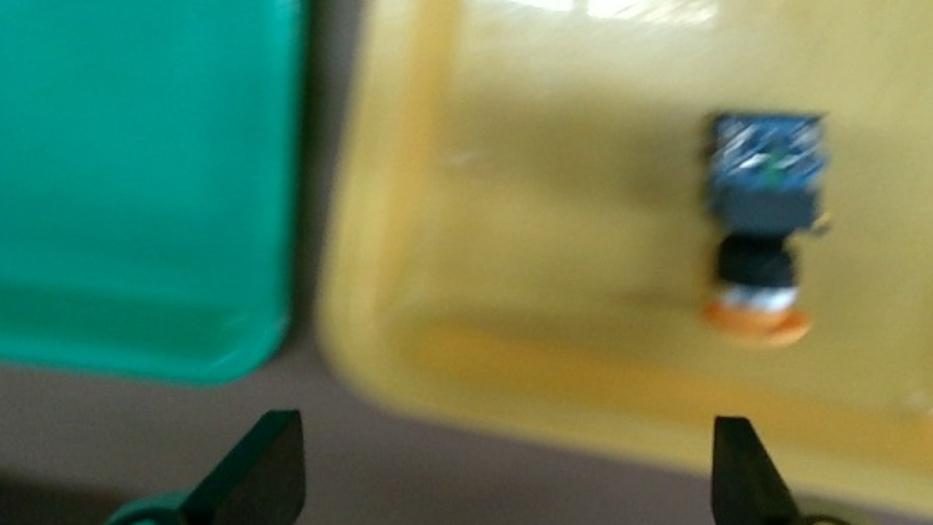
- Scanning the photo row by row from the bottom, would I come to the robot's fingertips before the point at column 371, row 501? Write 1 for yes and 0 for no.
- 0.
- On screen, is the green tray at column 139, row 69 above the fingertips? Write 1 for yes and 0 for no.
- 1.
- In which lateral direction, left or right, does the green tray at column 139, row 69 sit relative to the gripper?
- Hmm, left.
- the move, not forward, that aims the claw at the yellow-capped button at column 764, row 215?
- It needs 7.9 cm to the right and 4.0 cm up.
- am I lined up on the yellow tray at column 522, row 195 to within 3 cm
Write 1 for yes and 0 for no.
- 0
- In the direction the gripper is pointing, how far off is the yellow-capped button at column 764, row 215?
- 7.3 cm in the pointing direction.
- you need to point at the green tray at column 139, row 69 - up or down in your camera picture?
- Up, as the camera sees it.
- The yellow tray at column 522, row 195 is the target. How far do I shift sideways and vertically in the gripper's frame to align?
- The alignment correction needed for the yellow tray at column 522, row 195 in the end effector's frame is 0.2 cm to the left and 4.3 cm up.
